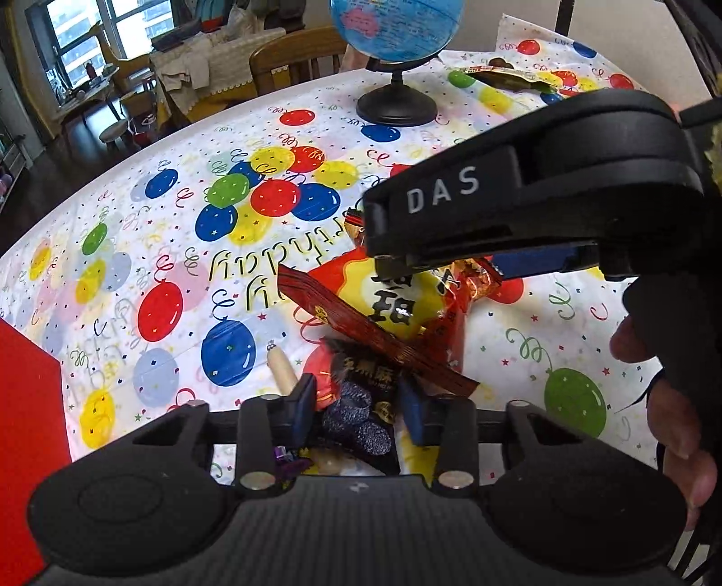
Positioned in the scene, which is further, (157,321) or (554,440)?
(157,321)

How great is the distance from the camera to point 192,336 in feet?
0.681

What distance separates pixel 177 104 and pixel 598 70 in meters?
1.766

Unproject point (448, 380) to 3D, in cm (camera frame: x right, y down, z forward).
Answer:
(4.2, 3.7, 14.9)

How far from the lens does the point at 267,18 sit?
1293 millimetres

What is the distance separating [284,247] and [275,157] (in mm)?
128

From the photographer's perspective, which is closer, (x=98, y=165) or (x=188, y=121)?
(x=188, y=121)

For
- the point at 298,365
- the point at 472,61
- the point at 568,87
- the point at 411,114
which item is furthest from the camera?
the point at 472,61

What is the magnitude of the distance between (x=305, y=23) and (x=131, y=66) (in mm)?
2930

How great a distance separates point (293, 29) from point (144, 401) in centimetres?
195.3

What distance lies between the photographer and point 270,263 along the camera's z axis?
0.236 meters

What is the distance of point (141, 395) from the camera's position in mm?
185

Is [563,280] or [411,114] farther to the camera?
[411,114]

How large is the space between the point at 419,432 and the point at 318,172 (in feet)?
0.844

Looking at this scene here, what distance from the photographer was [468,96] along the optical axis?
35.8 cm

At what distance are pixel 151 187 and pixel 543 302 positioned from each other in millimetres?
389

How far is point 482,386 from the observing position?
0.179 m

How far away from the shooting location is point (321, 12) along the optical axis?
1.394 metres

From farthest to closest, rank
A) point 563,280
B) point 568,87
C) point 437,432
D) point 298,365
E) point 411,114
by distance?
point 568,87
point 411,114
point 563,280
point 298,365
point 437,432

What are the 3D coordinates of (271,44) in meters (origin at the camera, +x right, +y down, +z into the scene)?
(-0.182, -0.546, 0.550)

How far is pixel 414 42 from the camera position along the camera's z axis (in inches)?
9.63

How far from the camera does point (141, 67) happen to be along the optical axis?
8.875 feet

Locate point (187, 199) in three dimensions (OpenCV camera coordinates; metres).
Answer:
(-0.164, -0.097, 0.287)
